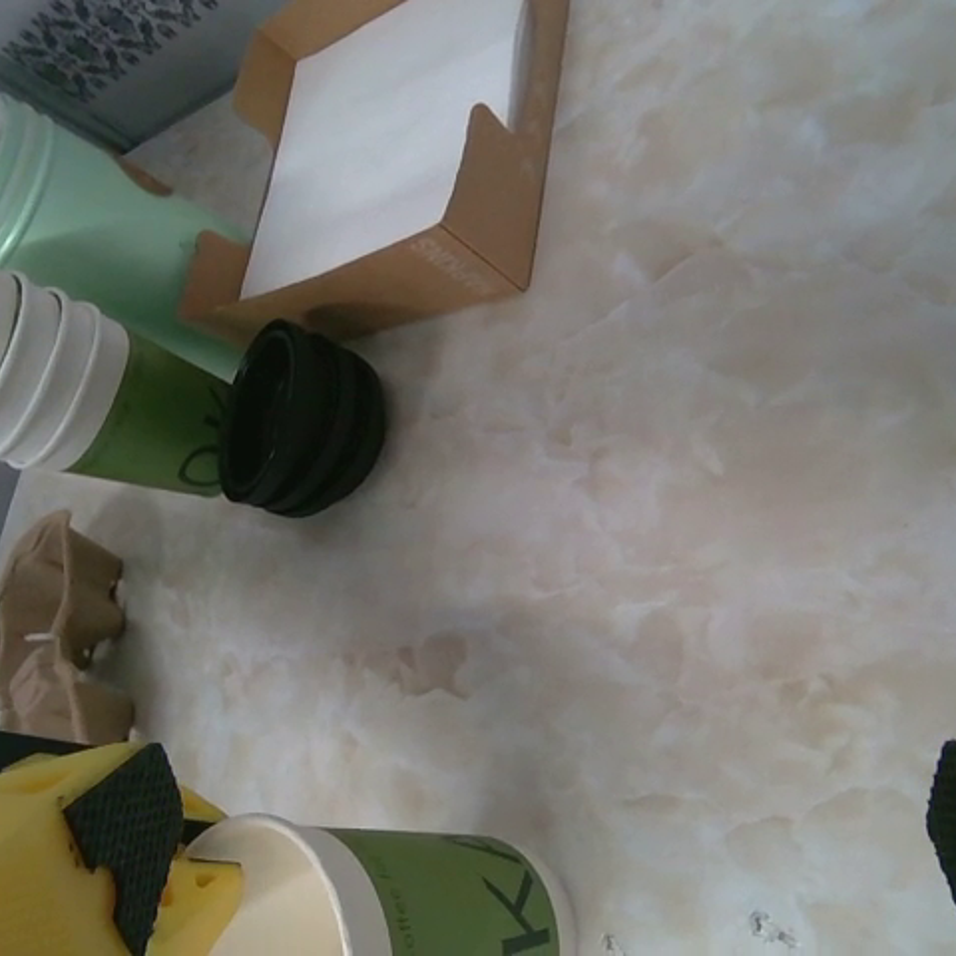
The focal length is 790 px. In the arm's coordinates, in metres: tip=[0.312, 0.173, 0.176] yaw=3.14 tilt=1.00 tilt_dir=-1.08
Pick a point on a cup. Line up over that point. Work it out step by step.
Cup: pixel (413, 901)
Spot straight below the gripper: (901, 792)
Error right in the image ≈ -0.105 m
Error up in the image ≈ -0.026 m
Image right, in the arm's axes = (cos(yaw), sin(yaw)) = (cos(3.14), sin(3.14)) = (-1.000, 0.002)
Image up, in the arm's axes = (-sin(yaw), cos(yaw)) = (-0.002, -1.000)
Move = error right × image right + error up × image up = -0.105 × (-1.000, 0.002) + (-0.026) × (-0.002, -1.000) = (0.105, 0.026) m
Goal = tip + move = (0.312, 0.173) + (0.105, 0.026) = (0.417, 0.199) m
Distance to move = √(0.105² + 0.026²) = 0.108 m
Lined up before moving (within 0.02 m)? 0.108 ≥ 0.02, so no
